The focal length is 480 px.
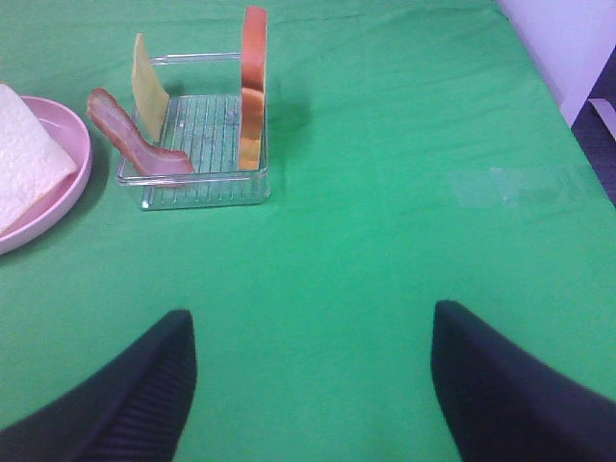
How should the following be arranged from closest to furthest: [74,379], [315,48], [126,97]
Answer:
1. [74,379]
2. [126,97]
3. [315,48]

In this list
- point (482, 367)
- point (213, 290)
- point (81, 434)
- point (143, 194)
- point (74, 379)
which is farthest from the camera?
point (143, 194)

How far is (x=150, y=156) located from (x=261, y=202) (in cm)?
11.5

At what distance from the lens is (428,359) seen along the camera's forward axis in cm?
36.1

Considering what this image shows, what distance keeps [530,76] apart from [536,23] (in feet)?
0.27

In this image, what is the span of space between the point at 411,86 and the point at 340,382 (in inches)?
14.40

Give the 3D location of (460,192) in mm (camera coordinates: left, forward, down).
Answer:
(-147, 466, -21)

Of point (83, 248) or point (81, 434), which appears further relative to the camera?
point (83, 248)

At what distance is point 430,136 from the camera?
0.52 m

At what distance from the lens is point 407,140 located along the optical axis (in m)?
0.51

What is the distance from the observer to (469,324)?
103 mm

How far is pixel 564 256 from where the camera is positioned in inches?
16.50

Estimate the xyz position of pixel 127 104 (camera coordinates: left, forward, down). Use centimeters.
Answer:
(20.6, 55.2, -12.5)

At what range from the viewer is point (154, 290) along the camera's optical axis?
0.40 m

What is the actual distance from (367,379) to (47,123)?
16.53 inches

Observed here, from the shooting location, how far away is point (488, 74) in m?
0.58

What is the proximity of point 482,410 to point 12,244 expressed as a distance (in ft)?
1.39

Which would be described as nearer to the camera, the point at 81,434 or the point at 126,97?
the point at 81,434

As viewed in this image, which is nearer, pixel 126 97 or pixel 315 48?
pixel 126 97

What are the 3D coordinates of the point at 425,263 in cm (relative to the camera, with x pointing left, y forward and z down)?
(-10.2, 41.5, 4.3)

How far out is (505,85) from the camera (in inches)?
22.48

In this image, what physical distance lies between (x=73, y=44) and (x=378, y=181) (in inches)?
17.47

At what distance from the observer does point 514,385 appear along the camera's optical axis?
80 millimetres
